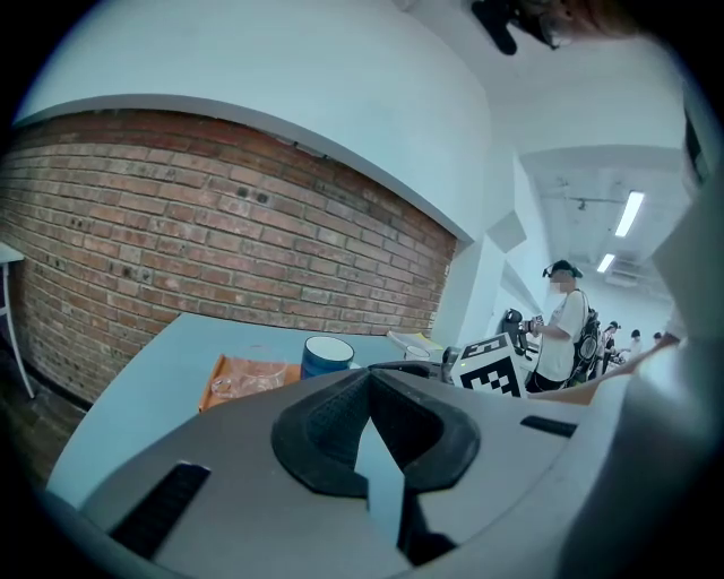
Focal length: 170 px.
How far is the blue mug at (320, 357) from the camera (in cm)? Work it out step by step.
True size ≈ 6.9 cm
Endpoints: (302, 357), (352, 357)
Size in pixels = 352 - 302 = 50 px
Depth = focal length * true size / size in pixels = 170 * 6.9 / 50 = 23.5 cm
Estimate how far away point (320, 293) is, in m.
0.657
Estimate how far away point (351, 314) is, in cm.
74.2
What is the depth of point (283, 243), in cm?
55.7
